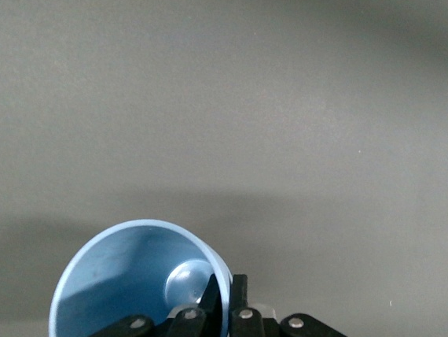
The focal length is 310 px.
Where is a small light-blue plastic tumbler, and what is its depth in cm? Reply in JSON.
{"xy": [146, 267], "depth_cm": 18.0}
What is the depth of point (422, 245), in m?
0.384
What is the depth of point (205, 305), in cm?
13.0
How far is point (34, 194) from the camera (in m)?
0.223
